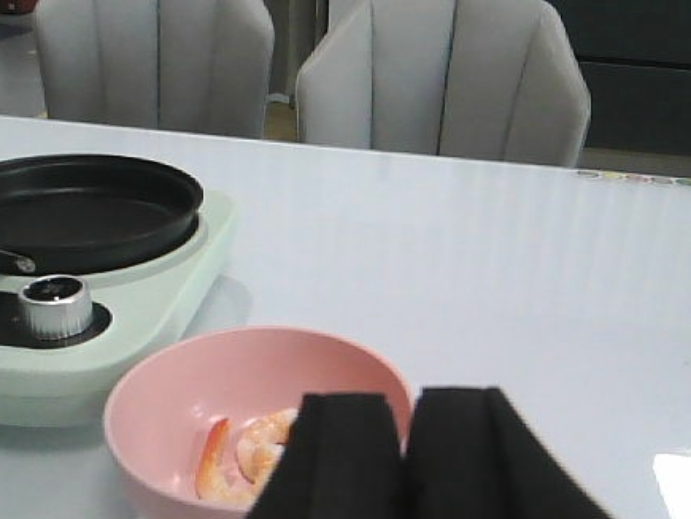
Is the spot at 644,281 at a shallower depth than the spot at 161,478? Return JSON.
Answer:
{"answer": false}
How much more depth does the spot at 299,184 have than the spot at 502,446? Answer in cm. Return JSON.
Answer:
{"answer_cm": 68.8}
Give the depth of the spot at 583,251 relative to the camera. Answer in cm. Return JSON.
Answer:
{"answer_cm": 67.5}
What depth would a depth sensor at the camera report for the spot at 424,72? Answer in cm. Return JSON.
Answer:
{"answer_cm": 132.7}
